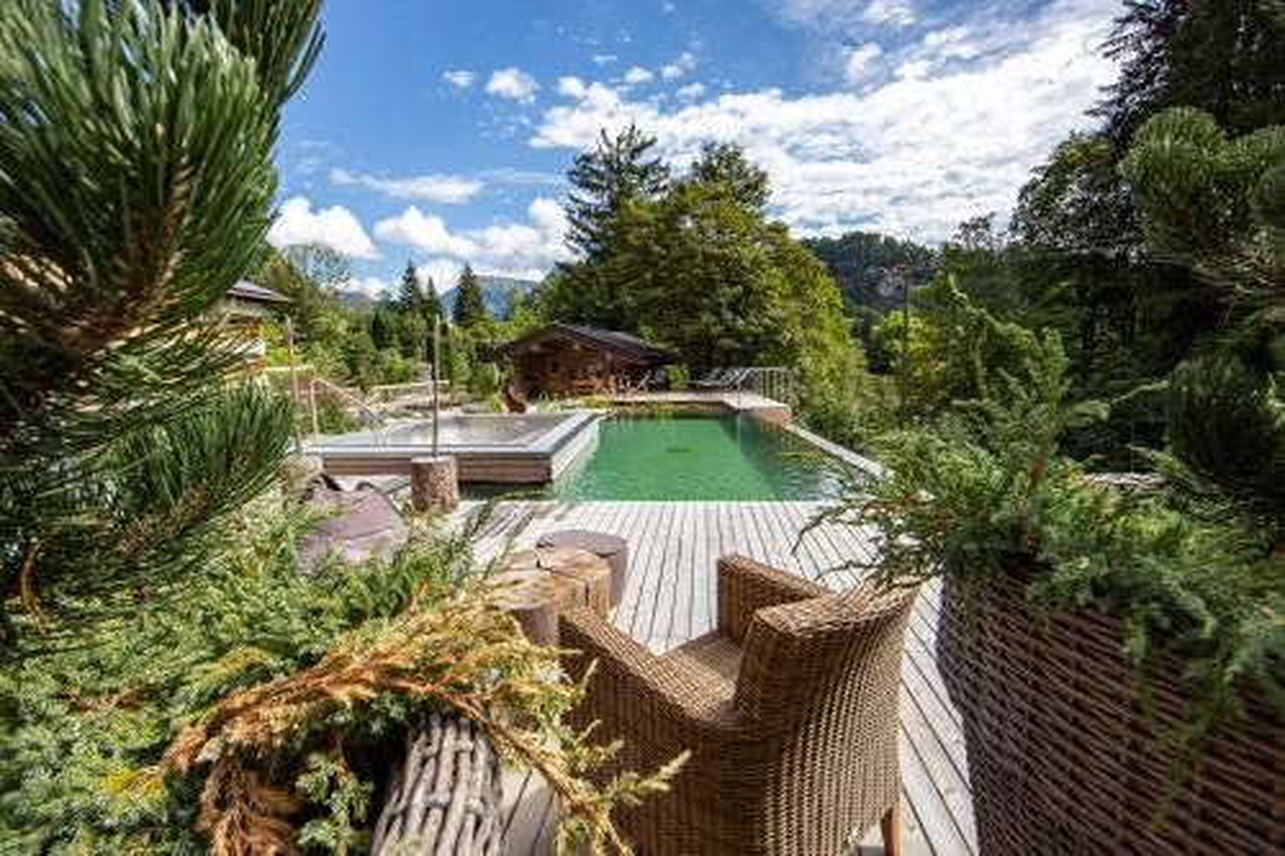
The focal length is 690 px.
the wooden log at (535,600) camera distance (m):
2.7
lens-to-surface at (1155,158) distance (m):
1.8
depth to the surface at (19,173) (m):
1.2
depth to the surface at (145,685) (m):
1.6
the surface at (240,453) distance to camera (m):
1.4
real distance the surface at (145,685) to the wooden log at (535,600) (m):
1.4
